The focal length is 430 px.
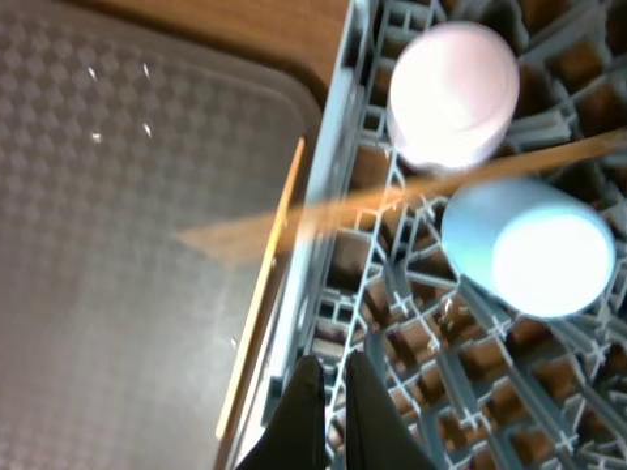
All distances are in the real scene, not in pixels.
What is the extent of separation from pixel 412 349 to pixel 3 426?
13.66 inches

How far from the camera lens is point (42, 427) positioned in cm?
36.6

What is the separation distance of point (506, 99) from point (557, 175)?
118 millimetres

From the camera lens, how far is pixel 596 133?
0.270 metres

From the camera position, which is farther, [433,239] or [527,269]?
[433,239]

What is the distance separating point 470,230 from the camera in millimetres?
226

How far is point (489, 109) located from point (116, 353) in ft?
1.055

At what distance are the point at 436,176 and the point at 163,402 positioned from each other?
27.6 cm

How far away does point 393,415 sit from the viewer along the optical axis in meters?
0.069

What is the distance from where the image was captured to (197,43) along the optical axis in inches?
11.78

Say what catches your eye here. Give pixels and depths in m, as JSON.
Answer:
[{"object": "pink cup", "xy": [451, 94], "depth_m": 0.188}, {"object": "light-blue cup", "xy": [529, 248], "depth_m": 0.190}]

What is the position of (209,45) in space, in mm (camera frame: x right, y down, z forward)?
(-72, -132, 298)

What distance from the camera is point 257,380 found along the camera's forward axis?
13.04 inches

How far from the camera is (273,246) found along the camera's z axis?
0.312 metres

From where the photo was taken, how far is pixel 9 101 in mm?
322

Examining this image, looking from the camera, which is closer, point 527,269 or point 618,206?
point 527,269

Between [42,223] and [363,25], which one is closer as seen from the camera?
[363,25]

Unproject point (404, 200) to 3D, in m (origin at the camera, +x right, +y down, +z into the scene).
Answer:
(0.062, -0.023, 0.285)
